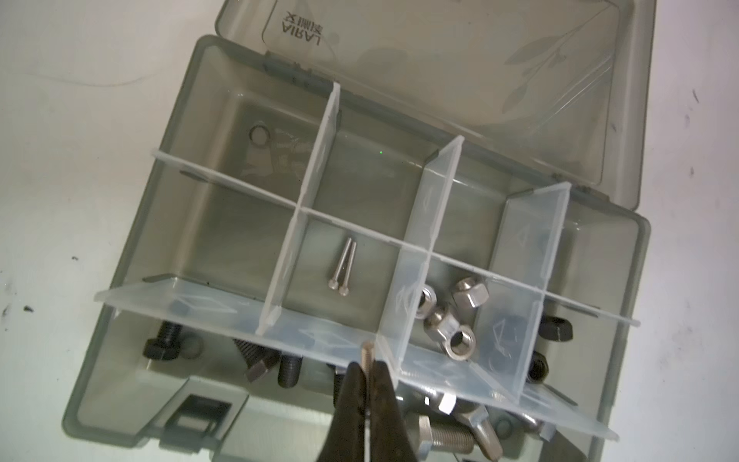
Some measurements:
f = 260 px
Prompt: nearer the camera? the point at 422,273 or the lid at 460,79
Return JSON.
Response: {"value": "point at 422,273"}

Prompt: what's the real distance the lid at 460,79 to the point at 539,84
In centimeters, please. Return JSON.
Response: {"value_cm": 7.0}

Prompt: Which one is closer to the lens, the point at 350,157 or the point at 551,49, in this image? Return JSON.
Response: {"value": "point at 350,157"}

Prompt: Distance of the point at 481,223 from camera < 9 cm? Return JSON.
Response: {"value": false}

